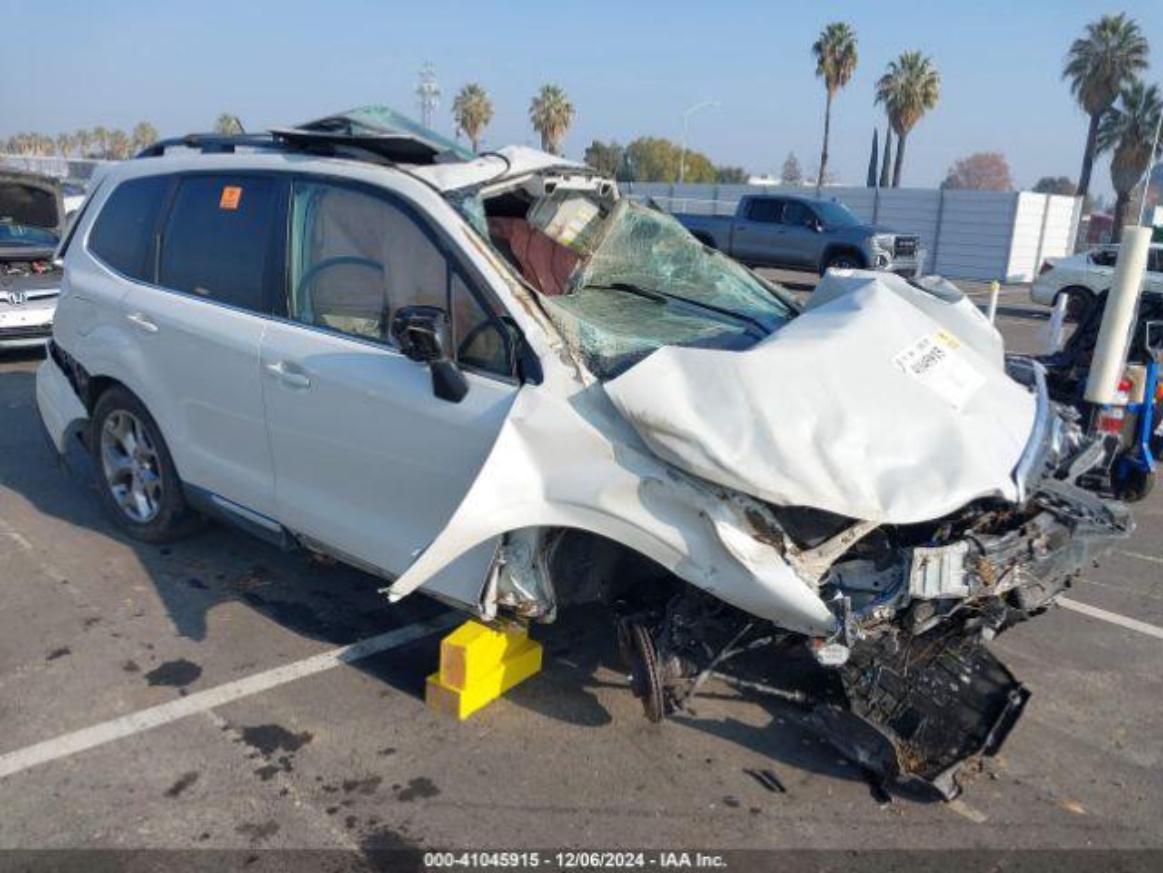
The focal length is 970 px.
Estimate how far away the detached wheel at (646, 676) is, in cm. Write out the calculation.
Endpoints: (629, 617), (660, 722)
Actual span ≈ 35.8 cm
Apparent span = √((660 − 629)² + (722 − 617)²) = 109 px
Distance = focal length × actual span / apparent span = 970 × 35.8 / 109 = 318.6 cm
